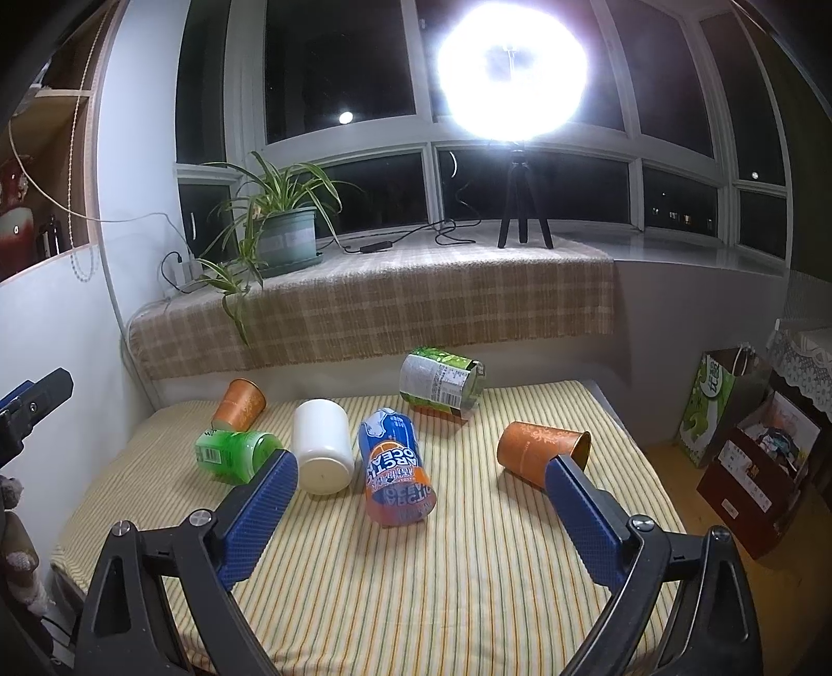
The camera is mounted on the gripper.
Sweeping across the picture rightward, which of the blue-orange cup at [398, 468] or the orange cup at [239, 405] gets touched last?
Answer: the blue-orange cup
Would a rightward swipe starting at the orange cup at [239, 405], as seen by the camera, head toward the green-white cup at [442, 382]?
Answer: yes
